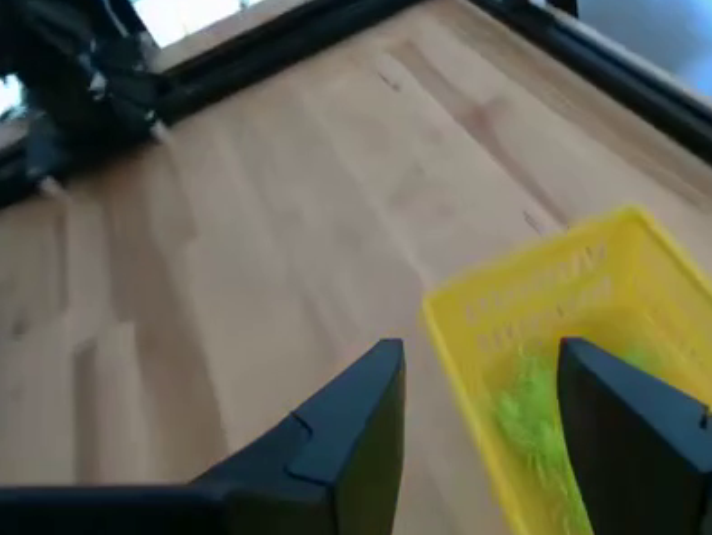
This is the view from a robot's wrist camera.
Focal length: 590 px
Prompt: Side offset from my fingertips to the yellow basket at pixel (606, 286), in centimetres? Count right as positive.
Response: 7.4

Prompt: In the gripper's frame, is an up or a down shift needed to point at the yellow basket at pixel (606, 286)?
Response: down

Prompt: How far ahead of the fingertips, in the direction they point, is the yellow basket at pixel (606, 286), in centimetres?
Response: 17.6

